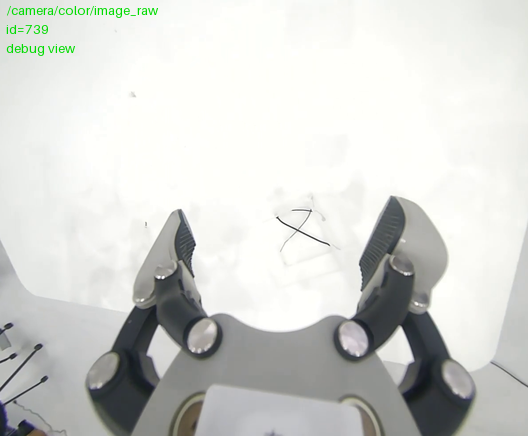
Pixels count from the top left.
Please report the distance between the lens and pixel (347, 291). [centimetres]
28.6
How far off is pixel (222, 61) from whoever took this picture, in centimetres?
22.7
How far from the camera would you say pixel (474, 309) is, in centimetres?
23.5
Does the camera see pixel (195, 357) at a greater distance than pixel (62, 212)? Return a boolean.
False
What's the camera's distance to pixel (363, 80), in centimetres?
18.7
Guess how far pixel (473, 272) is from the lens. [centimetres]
22.0
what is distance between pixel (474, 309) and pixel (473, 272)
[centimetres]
5.1
